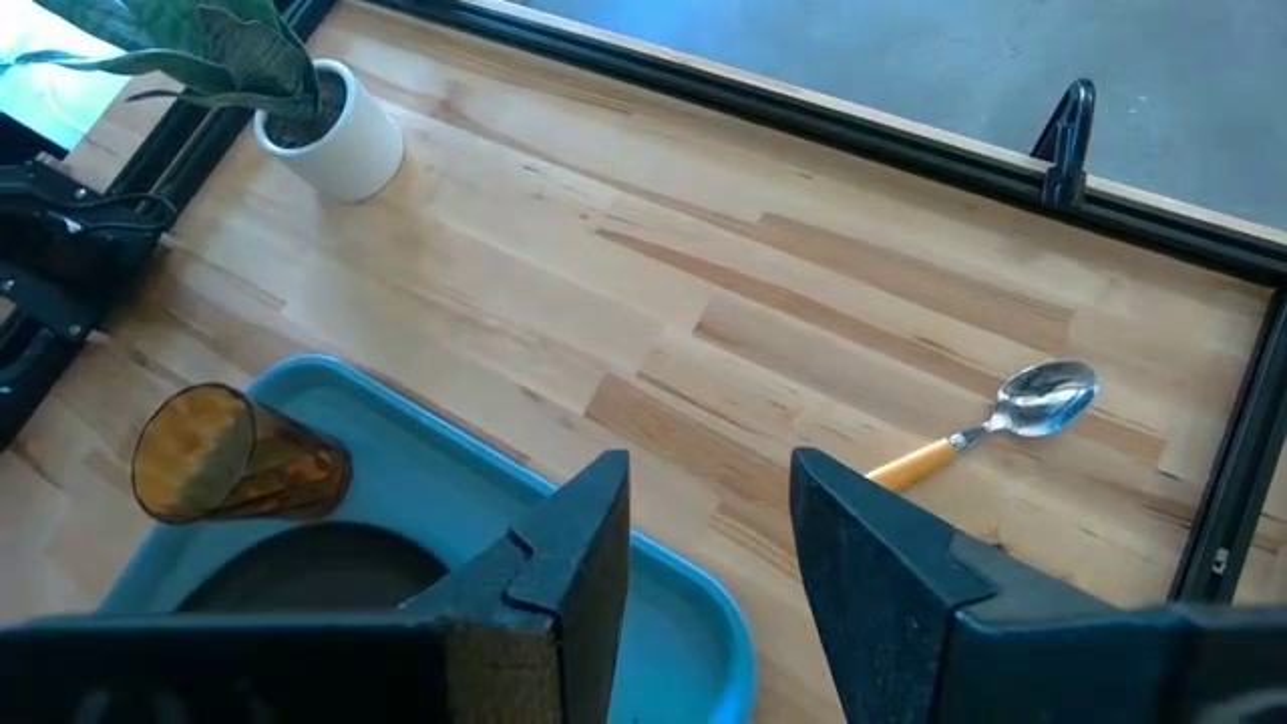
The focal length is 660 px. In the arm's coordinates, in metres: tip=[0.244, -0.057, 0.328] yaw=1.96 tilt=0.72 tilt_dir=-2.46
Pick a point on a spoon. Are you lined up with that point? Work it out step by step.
Spoon: at (1048, 393)
Where the gripper would land if it went straight down: (799, 555)
Gap right in the image ≈ 0.163 m
Gap up in the image ≈ 0.097 m
Image right, in the arm's axes = (cos(yaw), sin(yaw)) = (cos(1.96), sin(1.96)) = (-0.379, 0.925)
Image up, in the arm's axes = (-sin(yaw), cos(yaw)) = (-0.925, -0.379)
Move = gap right × image right + gap up × image up = 0.163 × (-0.379, 0.925) + 0.097 × (-0.925, -0.379) = (-0.152, 0.114) m
Goal = tip + move = (0.244, -0.057) + (-0.152, 0.114) = (0.092, 0.057) m
Distance to move = √((-0.152)² + 0.114²) = 0.190 m
Lined up (within 0.02 m)? 0.190 ≥ 0.02, so no
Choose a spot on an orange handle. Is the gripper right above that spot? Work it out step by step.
Orange handle: at (917, 463)
Where the gripper would land if it went straight down: (799, 555)
Gap right in the image ≈ 0.081 m
Gap up in the image ≈ 0.057 m
Image right, in the arm's axes = (cos(yaw), sin(yaw)) = (cos(1.96), sin(1.96)) = (-0.379, 0.925)
Image up, in the arm's axes = (-sin(yaw), cos(yaw)) = (-0.925, -0.379)
Move = gap right × image right + gap up × image up = 0.081 × (-0.379, 0.925) + 0.057 × (-0.925, -0.379) = (-0.083, 0.053) m
Goal = tip + move = (0.244, -0.057) + (-0.083, 0.053) = (0.161, -0.004) m
Distance to move = √((-0.083)² + 0.053²) = 0.098 m
Lined up (within 0.02 m)? 0.098 ≥ 0.02, so no
